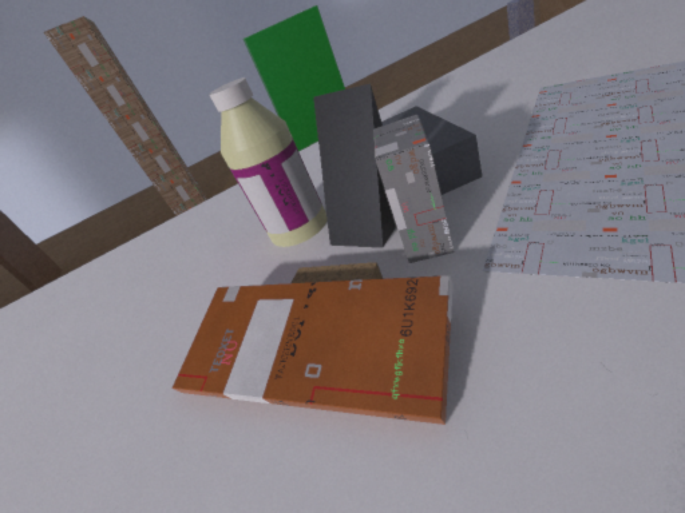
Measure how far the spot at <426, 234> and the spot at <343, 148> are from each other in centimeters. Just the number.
9.5
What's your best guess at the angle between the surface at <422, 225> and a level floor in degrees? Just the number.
90
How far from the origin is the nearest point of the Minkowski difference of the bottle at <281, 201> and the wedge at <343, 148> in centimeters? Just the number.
2.2
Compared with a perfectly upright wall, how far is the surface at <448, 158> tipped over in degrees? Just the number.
0
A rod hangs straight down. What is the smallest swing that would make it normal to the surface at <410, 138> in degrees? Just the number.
0
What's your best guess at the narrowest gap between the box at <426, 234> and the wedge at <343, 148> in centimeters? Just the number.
0.4
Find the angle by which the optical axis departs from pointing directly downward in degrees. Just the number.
56
